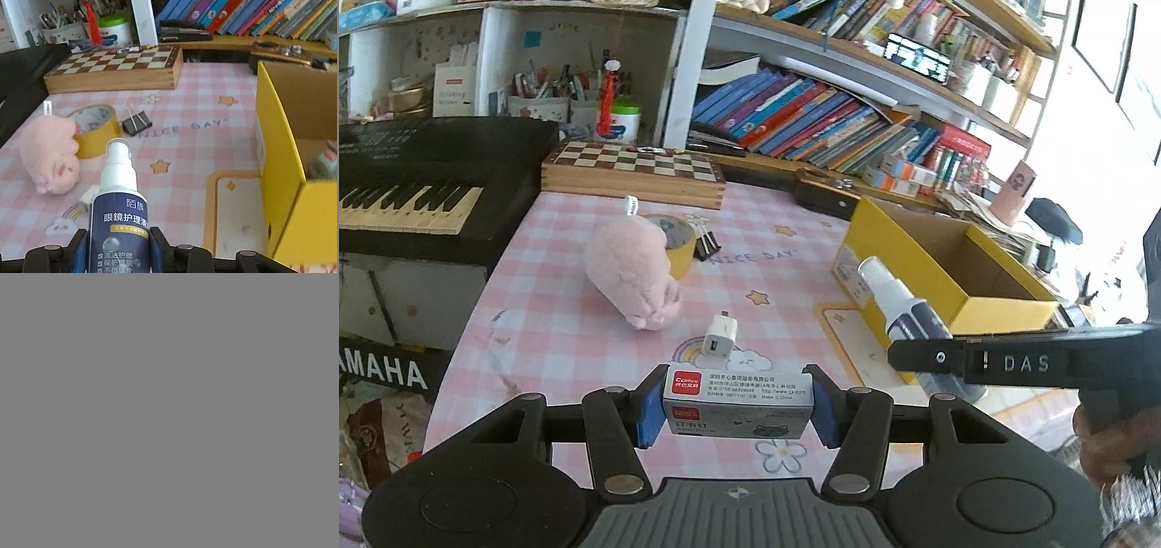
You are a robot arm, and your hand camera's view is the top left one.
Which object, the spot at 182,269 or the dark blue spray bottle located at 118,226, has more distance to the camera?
The dark blue spray bottle located at 118,226

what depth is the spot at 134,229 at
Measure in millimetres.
Around 123 mm

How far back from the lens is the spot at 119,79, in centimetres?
Around 56 cm

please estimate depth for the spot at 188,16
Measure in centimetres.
Around 69 cm

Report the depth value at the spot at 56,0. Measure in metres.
Around 0.88 m

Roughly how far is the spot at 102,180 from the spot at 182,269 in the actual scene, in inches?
Around 3 in

